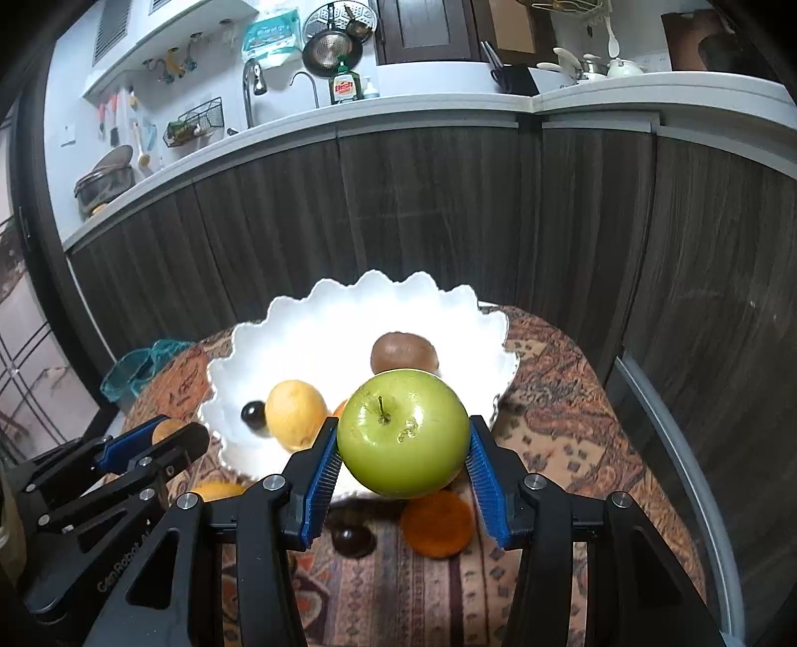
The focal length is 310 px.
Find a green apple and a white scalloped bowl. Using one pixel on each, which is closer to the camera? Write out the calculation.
Green apple: pixel (402, 427), depth: about 9.5 cm
White scalloped bowl: pixel (319, 340), depth: about 36.2 cm
Comparison: 9.5 < 36.2
Answer: green apple
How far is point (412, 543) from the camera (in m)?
0.161
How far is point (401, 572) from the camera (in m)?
0.165
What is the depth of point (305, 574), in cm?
16.4
